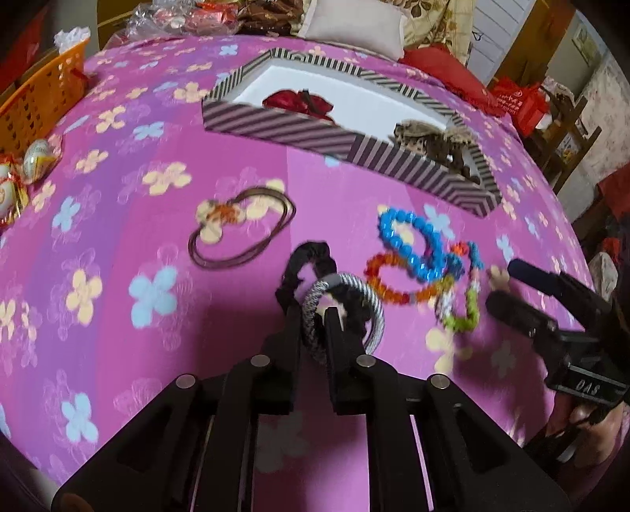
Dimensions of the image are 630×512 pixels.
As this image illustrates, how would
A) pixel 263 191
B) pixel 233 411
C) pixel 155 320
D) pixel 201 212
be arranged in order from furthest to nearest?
pixel 263 191
pixel 201 212
pixel 155 320
pixel 233 411

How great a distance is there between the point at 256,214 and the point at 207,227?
3.7 centimetres

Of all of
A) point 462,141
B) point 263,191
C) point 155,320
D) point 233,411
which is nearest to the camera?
point 233,411

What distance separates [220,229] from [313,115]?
0.489 feet

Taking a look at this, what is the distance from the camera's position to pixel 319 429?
0.371ft

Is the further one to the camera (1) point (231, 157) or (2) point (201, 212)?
(1) point (231, 157)

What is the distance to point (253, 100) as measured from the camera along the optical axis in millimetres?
239

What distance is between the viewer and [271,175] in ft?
0.623

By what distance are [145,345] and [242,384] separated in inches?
3.57

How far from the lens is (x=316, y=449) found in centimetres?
10.7

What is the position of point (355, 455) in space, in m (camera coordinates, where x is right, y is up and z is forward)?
(0.026, -0.118, 0.108)

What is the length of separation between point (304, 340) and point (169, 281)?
0.300ft

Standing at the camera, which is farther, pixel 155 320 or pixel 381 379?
pixel 155 320

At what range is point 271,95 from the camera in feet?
0.766

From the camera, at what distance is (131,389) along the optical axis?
9.7 centimetres

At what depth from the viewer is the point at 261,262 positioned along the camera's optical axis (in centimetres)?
15.3

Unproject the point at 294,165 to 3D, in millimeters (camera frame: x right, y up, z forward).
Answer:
(-15, 81, 201)

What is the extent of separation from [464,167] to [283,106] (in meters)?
0.222

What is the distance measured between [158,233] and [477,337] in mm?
261

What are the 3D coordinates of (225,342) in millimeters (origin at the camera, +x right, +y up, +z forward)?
(-49, -48, 126)

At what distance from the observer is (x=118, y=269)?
127 millimetres

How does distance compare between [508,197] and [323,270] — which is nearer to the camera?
[323,270]

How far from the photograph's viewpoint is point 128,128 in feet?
0.615
